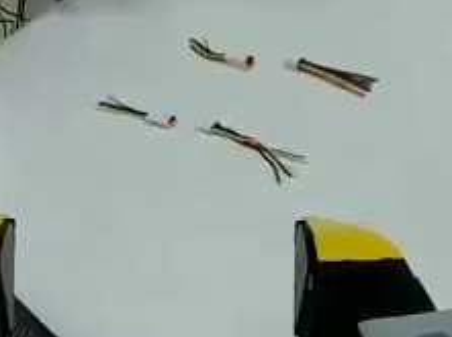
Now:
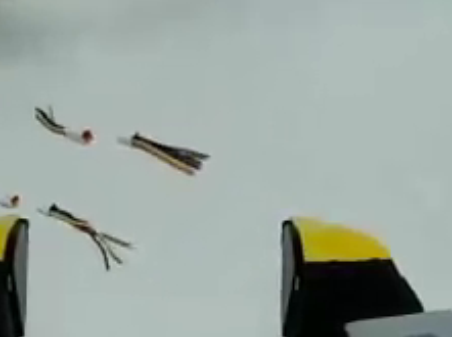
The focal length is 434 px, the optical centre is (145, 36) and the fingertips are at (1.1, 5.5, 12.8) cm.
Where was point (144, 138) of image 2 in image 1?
[311, 63]
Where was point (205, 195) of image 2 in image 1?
[376, 115]
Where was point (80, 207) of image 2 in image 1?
[246, 125]
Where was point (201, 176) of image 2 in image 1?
[371, 98]
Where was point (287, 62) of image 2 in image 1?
[440, 3]
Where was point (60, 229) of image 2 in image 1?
[224, 146]
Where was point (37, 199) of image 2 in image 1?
[198, 118]
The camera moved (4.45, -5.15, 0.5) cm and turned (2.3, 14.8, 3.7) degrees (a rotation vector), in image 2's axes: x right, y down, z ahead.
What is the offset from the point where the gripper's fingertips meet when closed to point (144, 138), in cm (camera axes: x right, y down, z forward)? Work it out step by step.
Match in image 1: (311, 63)
Lens distortion: small
With the camera's turn undone = (311, 63) rotated by (-2.3, -14.8, -3.7) degrees = (194, 72)
Shift in y = 72 - 138 = -66 px
Pixels from centre = 72 - 36 = 36 px
Depth = (focal length · move down - pixels from centre · move ahead) / shift = (434 · (-5.15) - 36 · 0.5) / (-66) = (-2235.1 - 18) / (-66) = -2253.1 / (-66) = 34.1 cm
Right of the camera ≈ 0.0 cm
Down from the camera ≈ 8.2 cm
From the fingertips = (right, down, depth) - fingertips = (0.0, 8.2, 34.1) - (1.1, 5.5, 12.8) = (-1.1, 2.7, 21.3) cm
Between the fingers? no
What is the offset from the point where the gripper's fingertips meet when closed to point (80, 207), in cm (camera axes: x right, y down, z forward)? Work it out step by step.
Match in image 1: (246, 125)
Lens distortion: too large to triangulate
Estimated depth ≈ 29.7 cm
Right of the camera ≈ -4.7 cm
Down from the camera ≈ 12.5 cm
From the fingertips = (right, down, depth) - fingertips = (-4.7, 12.5, 29.7) - (1.1, 5.5, 12.8) = (-5.8, 7.0, 16.9) cm
Between the fingers? no
